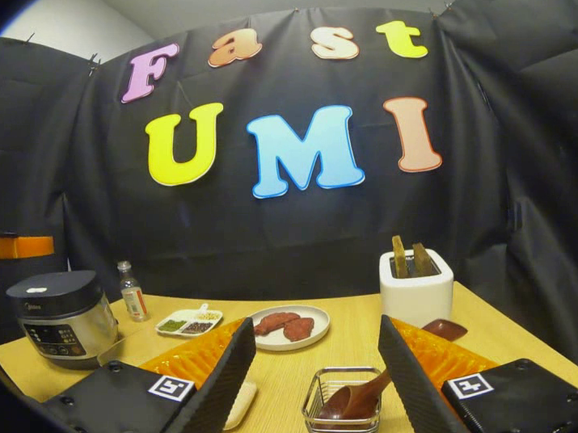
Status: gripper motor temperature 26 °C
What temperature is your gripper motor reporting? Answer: 26 °C
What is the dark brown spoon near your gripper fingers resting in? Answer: A small wire basket
For my depth test, please say which of the point near (506,355) and the surface at (284,157) is the farther object. Answer: The surface at (284,157)
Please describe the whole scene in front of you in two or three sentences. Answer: A light wooden table holds a rice cooker, a bottle, a small divided dish, a plate of reddish-brown food, a white holder with brown slices and a wire basket with a brown spoon. Behind it hangs a black cloth with large colourful letters on it. The two orange and black fingers of my gripper reach in from the bottom of the view.
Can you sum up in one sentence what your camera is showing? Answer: My gripper is over a light wooden table set with food, a rice cooker and other kitchen items, in front of a black backdrop with colourful letters.
